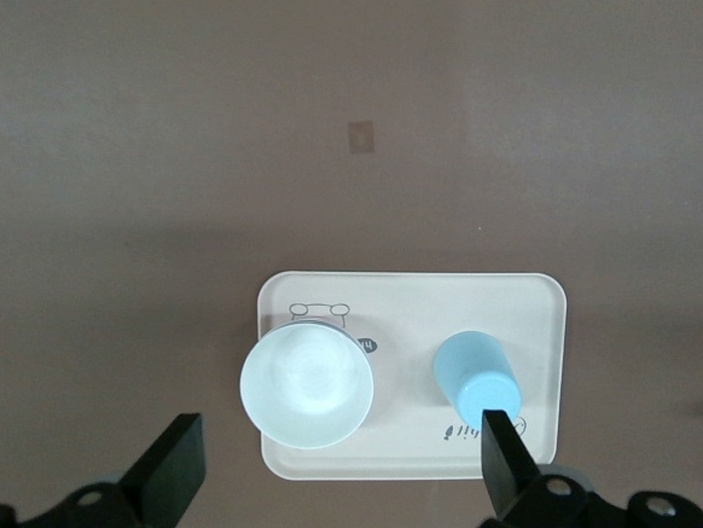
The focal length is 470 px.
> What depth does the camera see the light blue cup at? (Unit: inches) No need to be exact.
16 inches
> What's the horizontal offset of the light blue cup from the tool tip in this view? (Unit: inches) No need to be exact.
4 inches to the right
